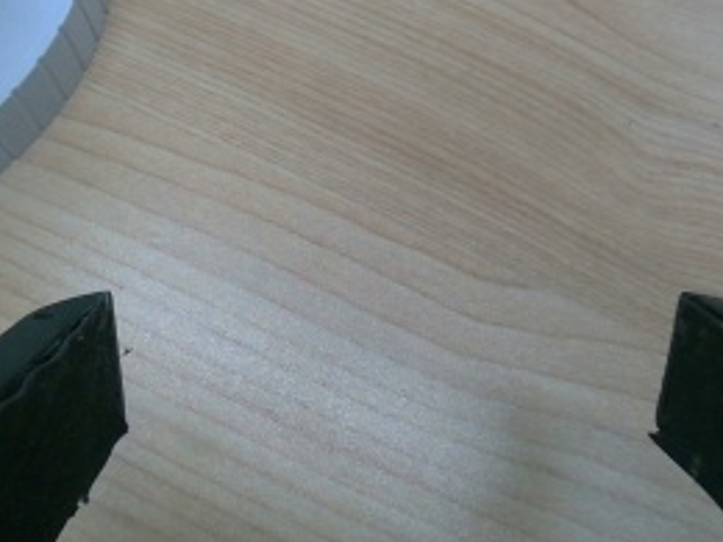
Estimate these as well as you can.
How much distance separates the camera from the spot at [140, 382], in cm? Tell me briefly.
Close to 12.6 cm.
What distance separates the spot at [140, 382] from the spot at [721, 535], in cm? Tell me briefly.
About 12.3 cm, straight-line.
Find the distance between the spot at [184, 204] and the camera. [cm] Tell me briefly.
14.3 cm, roughly.
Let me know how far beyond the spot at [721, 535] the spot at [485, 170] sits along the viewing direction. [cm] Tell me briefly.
Roughly 3.0 cm.
